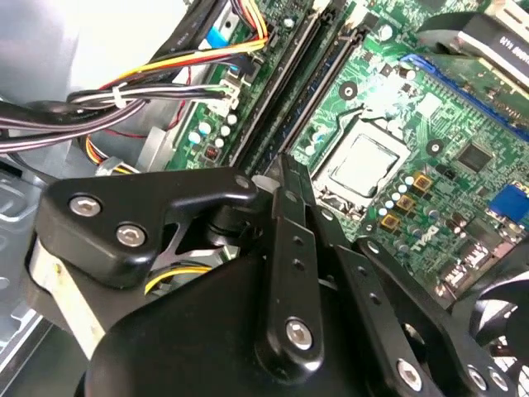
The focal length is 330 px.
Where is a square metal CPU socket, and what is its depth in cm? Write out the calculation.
Pixel: (366, 157)
Endpoints: (338, 196), (385, 131)
Size in pixels = √((385 - 338)² + (196 - 131)²) = 80 px
Actual size ≈ 5.5 cm
Distance from the camera = focal length × actual size / size in pixels = 330 × 5.5 / 80 = 22.7 cm
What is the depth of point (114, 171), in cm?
21.0
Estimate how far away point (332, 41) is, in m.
0.192
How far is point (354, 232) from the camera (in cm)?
25.9
